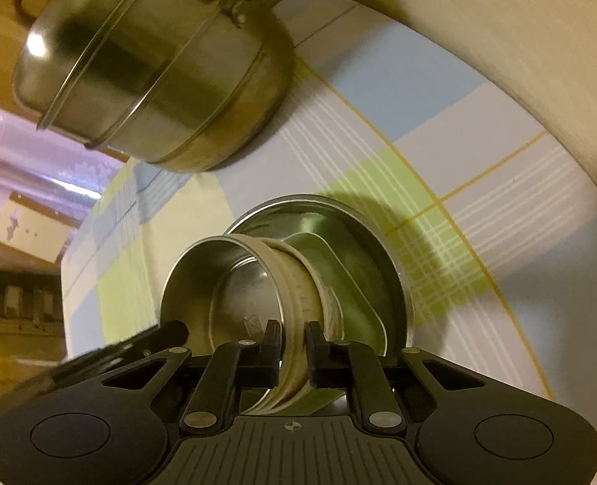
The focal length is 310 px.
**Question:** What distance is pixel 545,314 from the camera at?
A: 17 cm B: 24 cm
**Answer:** A

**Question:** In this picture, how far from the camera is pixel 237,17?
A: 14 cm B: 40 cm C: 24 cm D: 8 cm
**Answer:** C

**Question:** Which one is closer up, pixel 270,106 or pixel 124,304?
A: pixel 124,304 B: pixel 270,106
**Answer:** B

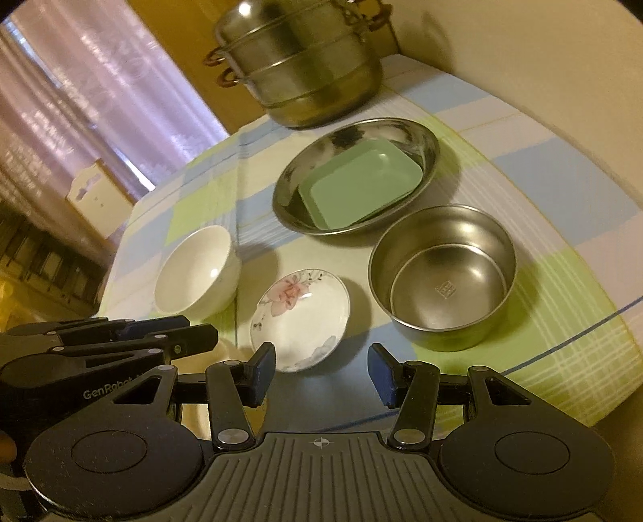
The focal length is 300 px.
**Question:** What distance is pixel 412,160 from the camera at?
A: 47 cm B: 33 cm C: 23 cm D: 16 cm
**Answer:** B

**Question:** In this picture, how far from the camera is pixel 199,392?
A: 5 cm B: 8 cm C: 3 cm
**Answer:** B

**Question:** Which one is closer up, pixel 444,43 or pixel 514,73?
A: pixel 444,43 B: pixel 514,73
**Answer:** B

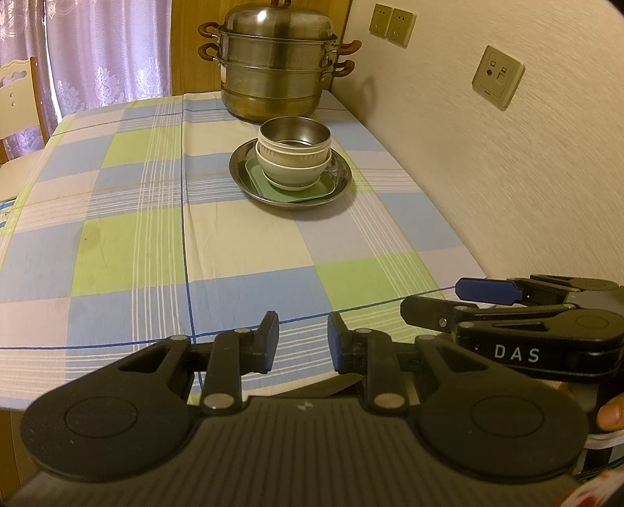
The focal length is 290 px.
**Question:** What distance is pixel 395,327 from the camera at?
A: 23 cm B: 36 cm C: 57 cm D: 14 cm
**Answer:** B

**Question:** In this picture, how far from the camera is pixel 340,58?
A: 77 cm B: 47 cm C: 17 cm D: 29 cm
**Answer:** A

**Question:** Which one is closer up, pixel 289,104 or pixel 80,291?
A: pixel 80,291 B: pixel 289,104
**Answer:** A

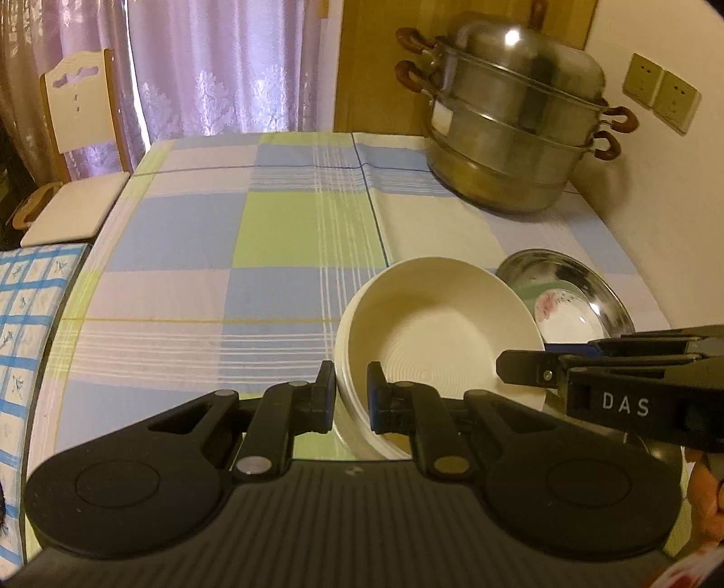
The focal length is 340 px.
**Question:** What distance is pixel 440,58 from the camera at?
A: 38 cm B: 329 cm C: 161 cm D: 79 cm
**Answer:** A

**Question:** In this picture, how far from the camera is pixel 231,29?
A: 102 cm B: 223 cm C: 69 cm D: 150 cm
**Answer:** A

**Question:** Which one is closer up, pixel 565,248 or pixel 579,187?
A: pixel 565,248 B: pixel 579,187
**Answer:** A

